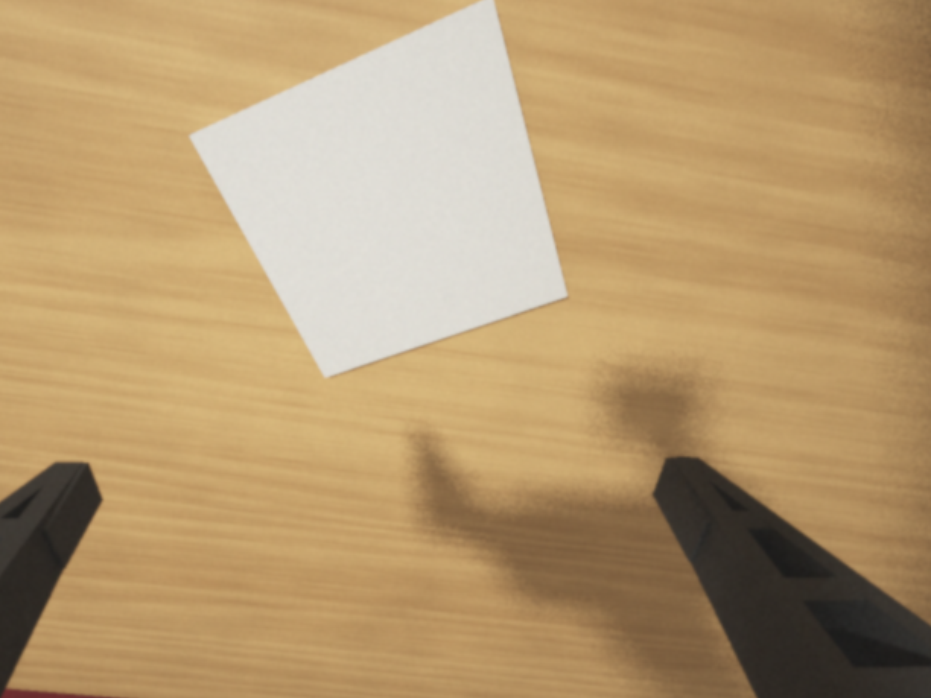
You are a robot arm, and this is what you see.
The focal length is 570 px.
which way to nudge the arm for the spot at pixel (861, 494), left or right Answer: right
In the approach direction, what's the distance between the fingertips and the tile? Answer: about 5.6 inches
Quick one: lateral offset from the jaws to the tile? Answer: right by 0.2 inches
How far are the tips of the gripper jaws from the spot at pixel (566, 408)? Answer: about 7.7 inches
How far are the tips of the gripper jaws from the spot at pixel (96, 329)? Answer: about 8.0 inches
